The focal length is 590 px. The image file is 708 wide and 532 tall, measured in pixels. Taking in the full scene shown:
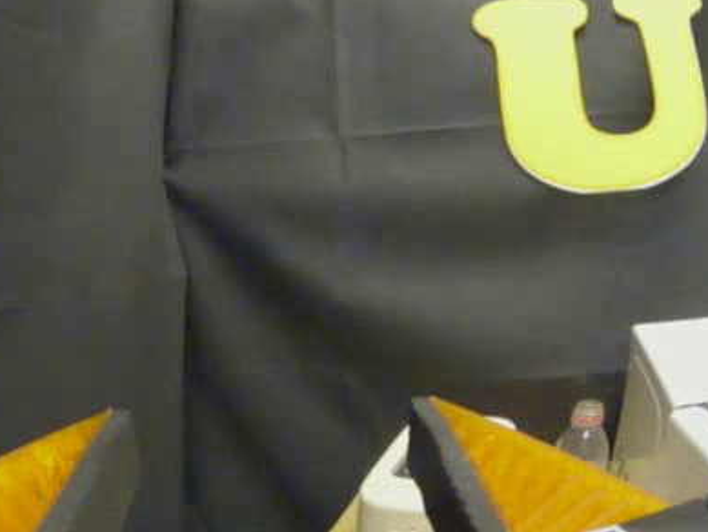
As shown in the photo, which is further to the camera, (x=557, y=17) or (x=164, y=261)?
(x=164, y=261)

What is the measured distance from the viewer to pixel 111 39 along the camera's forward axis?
2.449 feet

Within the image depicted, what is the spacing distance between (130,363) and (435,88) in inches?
25.33

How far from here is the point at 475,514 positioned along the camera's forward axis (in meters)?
0.10

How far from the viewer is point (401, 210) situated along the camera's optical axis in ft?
2.76

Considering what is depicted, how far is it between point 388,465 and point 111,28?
2.520ft

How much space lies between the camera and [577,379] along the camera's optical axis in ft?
2.62

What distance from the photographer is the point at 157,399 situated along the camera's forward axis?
854mm

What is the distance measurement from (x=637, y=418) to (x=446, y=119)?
1.759 ft

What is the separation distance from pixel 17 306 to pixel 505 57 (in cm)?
76.5

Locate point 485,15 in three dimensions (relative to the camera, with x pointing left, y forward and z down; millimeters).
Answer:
(-212, 791, -416)

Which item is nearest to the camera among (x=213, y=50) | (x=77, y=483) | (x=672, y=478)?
(x=77, y=483)

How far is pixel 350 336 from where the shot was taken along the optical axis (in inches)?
34.36

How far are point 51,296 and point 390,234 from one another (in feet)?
1.56

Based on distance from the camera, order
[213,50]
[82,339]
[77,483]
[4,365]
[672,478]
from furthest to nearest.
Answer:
[213,50] → [82,339] → [4,365] → [672,478] → [77,483]

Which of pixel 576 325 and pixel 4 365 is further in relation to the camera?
pixel 576 325

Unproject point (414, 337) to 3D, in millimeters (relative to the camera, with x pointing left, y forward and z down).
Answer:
(-89, 847, 121)

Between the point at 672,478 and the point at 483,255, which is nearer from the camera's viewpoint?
the point at 672,478

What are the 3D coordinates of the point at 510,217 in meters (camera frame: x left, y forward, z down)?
(-0.222, 0.803, -0.070)

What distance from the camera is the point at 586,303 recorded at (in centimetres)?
78.8

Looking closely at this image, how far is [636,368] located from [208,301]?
648 millimetres

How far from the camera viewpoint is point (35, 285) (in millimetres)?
637

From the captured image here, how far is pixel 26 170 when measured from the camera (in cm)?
61.7
